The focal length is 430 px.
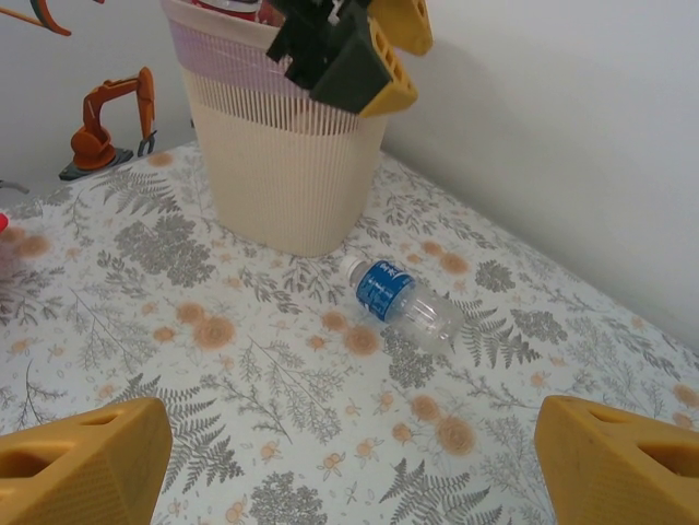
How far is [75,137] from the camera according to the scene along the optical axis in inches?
27.34

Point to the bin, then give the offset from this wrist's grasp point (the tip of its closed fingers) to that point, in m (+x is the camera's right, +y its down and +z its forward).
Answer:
(289, 163), offset (-0.068, -0.143, 0.387)

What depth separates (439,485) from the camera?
413 millimetres

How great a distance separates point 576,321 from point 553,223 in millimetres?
177

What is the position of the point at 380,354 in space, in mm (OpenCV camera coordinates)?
(35, 109, 506)

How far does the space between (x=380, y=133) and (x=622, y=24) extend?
311 millimetres

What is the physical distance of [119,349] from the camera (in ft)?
1.557

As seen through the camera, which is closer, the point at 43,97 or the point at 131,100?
the point at 43,97

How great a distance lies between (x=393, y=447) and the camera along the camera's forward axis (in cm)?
43.3

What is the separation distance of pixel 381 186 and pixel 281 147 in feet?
0.969

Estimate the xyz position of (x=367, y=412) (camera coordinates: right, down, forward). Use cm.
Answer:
(1.8, 16.0, 45.6)

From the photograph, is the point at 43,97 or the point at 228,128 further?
the point at 43,97

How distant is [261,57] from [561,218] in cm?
50.7

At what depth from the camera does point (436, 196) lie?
729mm

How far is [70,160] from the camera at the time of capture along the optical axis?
711 mm

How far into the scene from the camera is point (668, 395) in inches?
20.04

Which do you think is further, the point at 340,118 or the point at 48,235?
the point at 48,235

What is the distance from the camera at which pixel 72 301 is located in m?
0.510
